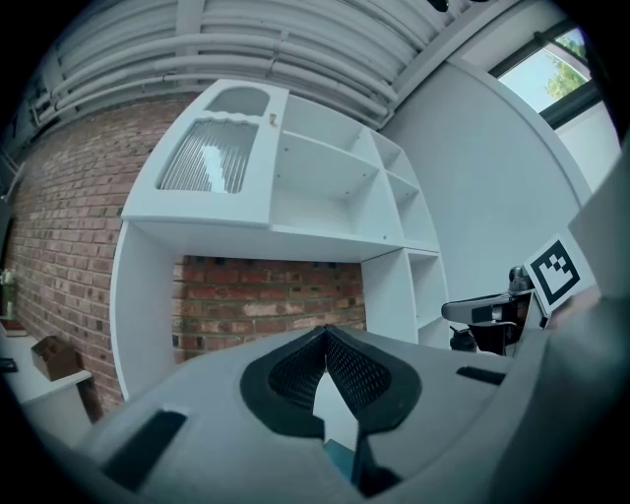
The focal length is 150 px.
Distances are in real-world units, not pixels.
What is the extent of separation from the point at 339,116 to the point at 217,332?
3.294ft

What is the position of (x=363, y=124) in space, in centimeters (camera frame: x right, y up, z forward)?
(43.7, 124.4, 117.4)

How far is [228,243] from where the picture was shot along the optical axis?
318 millimetres

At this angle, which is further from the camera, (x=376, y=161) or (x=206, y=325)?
(x=376, y=161)

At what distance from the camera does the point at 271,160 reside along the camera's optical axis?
291 millimetres

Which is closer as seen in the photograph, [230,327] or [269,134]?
[269,134]

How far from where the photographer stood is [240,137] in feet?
0.932

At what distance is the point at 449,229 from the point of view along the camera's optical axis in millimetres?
770

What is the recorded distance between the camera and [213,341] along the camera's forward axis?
0.392 meters

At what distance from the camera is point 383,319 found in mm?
484

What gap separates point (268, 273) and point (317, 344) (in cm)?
48.2

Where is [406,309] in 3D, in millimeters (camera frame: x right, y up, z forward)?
(268, -182, 406)

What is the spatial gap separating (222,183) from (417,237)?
769mm

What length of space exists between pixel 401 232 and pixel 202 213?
1.703 ft

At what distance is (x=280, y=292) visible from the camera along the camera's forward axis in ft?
1.746

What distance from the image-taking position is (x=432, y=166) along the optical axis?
84.3 cm

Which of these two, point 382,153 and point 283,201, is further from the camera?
point 382,153
